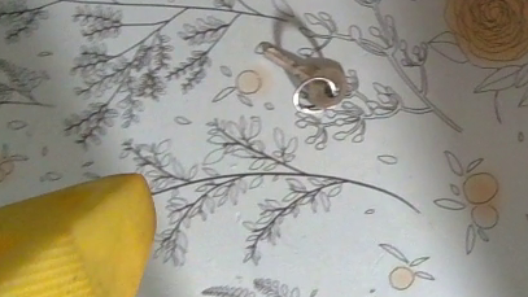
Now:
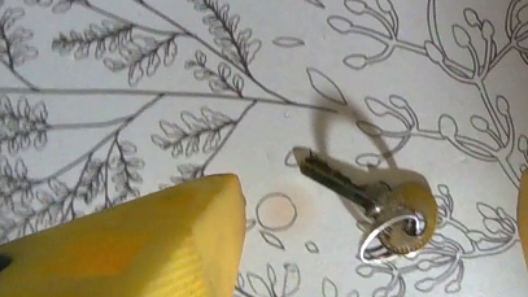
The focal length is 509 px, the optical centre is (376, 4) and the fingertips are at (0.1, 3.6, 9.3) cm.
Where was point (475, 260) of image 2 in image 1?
[372, 121]
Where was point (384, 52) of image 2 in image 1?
out of view
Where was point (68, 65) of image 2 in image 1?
out of view
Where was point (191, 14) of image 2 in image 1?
out of view
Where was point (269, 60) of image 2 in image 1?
out of view
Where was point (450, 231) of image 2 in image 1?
[356, 100]
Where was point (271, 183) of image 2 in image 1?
[246, 64]
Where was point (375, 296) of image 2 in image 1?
[307, 141]
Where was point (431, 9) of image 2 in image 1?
out of view
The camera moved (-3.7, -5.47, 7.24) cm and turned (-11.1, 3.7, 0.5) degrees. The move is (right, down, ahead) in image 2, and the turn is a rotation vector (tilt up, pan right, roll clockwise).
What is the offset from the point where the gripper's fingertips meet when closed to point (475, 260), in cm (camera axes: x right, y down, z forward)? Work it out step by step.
In image 1: (372, 121)
Lens distortion: small
Corrected for the turn = (372, 121) rotated by (11.1, -3.7, -0.5) degrees = (340, 21)
Disparity in y = 21 - 260 = -239 px
Pixels from centre = 21 - 4 = 17 px
Depth = (focal length * move down - pixels from centre * move ahead) / disparity = (509 * (-5.47) - 17 * 7.24) / (-239) = (-2784.23 - 123.08) / (-239) = -2907.31 / (-239) = 12.2 cm
Right of the camera = (x - centre x) * depth / focal length = (475 - 376) * 12.2 / 509 = 2.4 cm
Down from the camera = (y - centre y) * depth / focal length = (260 - 4) * 12.2 / 509 = 6.1 cm
From the fingertips = (right, down, depth) - fingertips = (2.4, 6.1, 12.2) - (0.1, 3.6, 9.3) = (2.3, 2.5, 2.9) cm
Would the fingertips close on that exact spot? no
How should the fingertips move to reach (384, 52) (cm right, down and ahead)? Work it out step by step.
In image 1: out of view, so can't triangulate
Depth: about 11.5 cm
Right of the camera = (x - centre x) * depth / focal length = (384 - 376) * 11.5 / 509 = 0.2 cm
Down from the camera = (y - centre y) * depth / focal length = (52 - 4) * 11.5 / 509 = 1.1 cm
From the fingertips = (right, down, depth) - fingertips = (0.2, 1.1, 11.5) - (0.1, 3.6, 9.3) = (0.1, -2.5, 2.2) cm
Would the fingertips close on that exact spot? no
